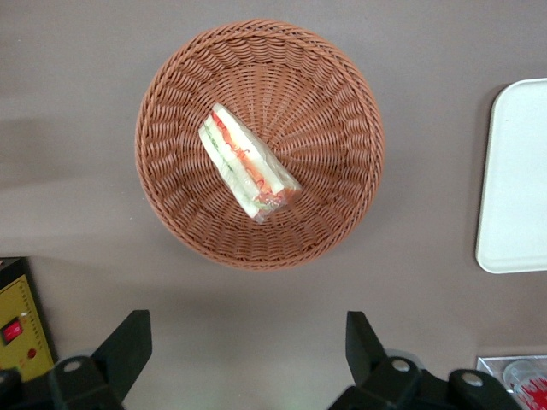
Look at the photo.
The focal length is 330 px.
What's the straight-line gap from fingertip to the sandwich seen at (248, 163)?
It's 207 millimeters.
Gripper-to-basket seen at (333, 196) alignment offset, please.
Approximately 90 millimeters to the right and 23 millimeters up.
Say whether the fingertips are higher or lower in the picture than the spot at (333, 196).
In the picture, the fingertips appear lower than the spot at (333, 196).
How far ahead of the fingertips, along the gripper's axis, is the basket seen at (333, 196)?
About 281 millimeters along the axis.
